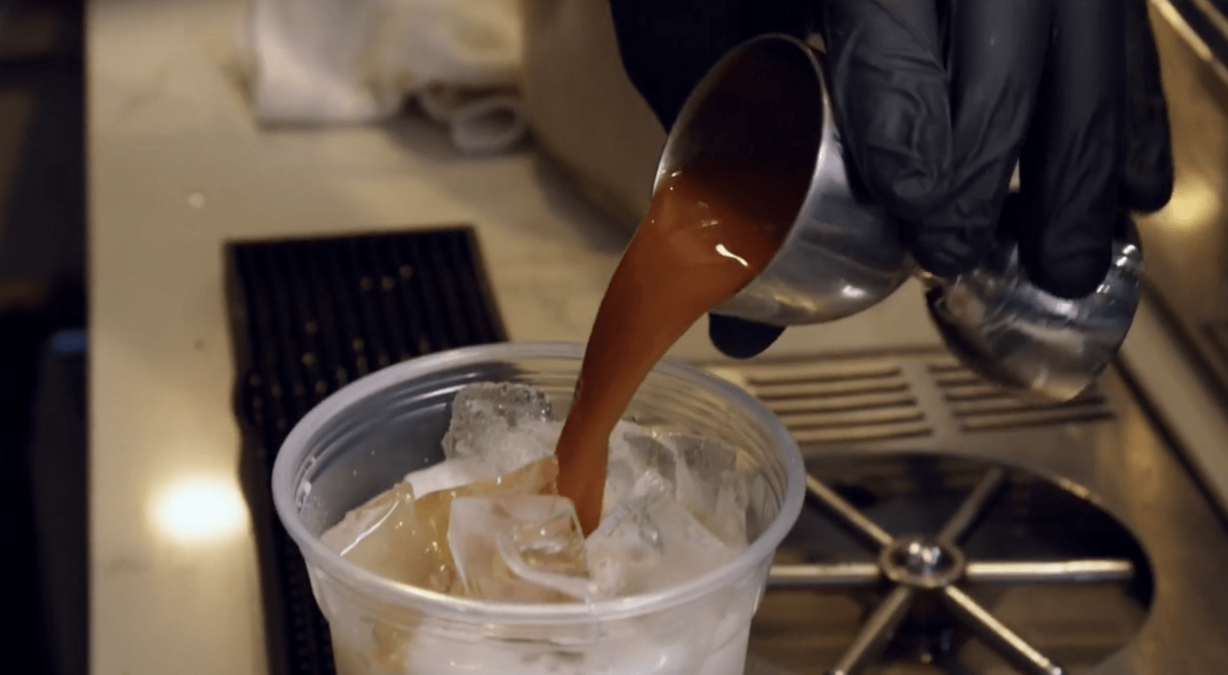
Query: Under 200 millimetres from the camera, the cup rim seen at column 522, row 611? Reply YES or NO.
Result: NO
Query: How far into the scene is the surface at column 969, row 520, counting from the camera? Spell it out.
Result: five hundred thirteen millimetres
Query: Tell me how far into the scene the surface at column 943, row 47 sits, measured from the camera. Spell it out.
Result: four hundred eleven millimetres
Query: How far does the camera sit from the surface at column 1087, row 187? Spell it out.
Result: four hundred fourteen millimetres
